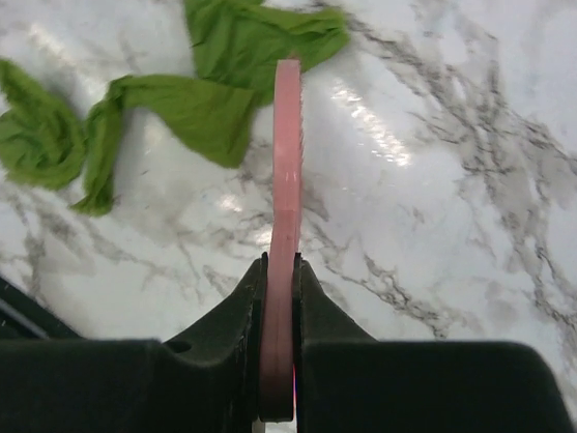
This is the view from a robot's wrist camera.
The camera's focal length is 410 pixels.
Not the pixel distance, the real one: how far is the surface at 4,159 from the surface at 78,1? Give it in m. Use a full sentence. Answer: The straight-line distance between the surface at 4,159 and the surface at 78,1 is 0.115 m.
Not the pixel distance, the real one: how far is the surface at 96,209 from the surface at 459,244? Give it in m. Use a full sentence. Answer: The straight-line distance between the surface at 96,209 and the surface at 459,244 is 0.267 m.
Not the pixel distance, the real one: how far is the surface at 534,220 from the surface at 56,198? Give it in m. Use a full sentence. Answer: The straight-line distance between the surface at 534,220 and the surface at 56,198 is 0.352 m.
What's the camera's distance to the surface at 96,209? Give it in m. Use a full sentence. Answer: From the look of it, the surface at 96,209 is 0.290 m from the camera.
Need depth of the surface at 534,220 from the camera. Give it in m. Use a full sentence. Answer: In camera coordinates, the surface at 534,220 has a depth of 0.299 m.
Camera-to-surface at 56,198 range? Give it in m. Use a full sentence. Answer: The depth at the surface at 56,198 is 0.295 m.
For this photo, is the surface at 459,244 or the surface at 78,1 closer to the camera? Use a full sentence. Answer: Of the surface at 78,1 and the surface at 459,244, the one nearer the lens is the surface at 78,1.
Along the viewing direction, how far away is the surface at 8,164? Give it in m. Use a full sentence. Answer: The depth at the surface at 8,164 is 0.280 m.
